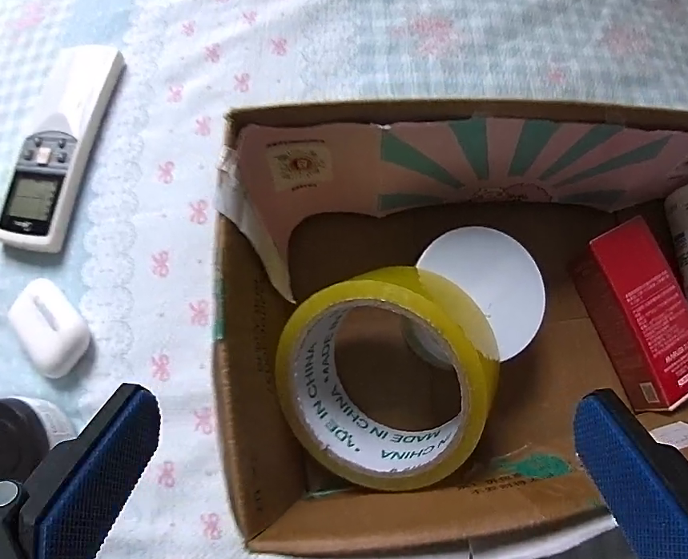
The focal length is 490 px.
Between the point at (488, 80) and the red carton at (649, 314), the nearer to the camera turns out to be the red carton at (649, 314).
By my estimate, the round white-lidded tin at (488, 288) is 0.23 meters from the camera.
By my estimate, the yellow tape roll at (388, 377) is 0.26 meters from the camera.
From the viewpoint of this photo, the white earbud case at (49, 316) is 0.25 meters away.
Of the point at (179, 552) and the cardboard box at (409, 522), the shallower in depth is the cardboard box at (409, 522).
The camera sees the black-lidded jar at (11, 437) at a depth of 0.21 meters.
Looking through the camera, the white remote at (61, 169) is about 0.28 meters away.
